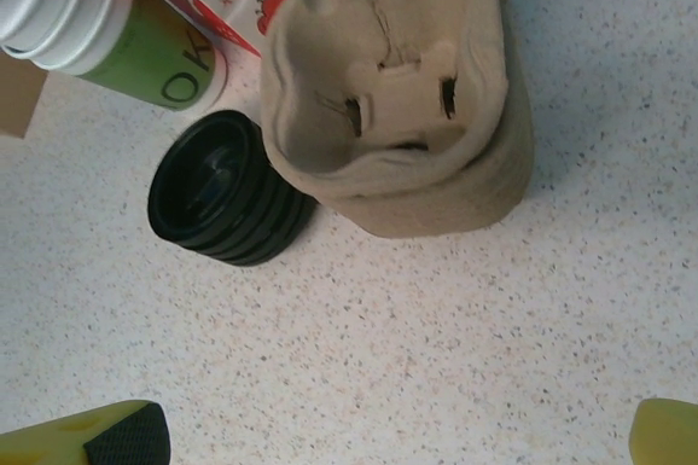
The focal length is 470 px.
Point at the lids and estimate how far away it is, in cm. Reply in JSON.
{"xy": [224, 207], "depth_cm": 26.4}
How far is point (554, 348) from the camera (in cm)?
25.6
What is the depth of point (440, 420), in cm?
27.1
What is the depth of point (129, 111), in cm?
42.4
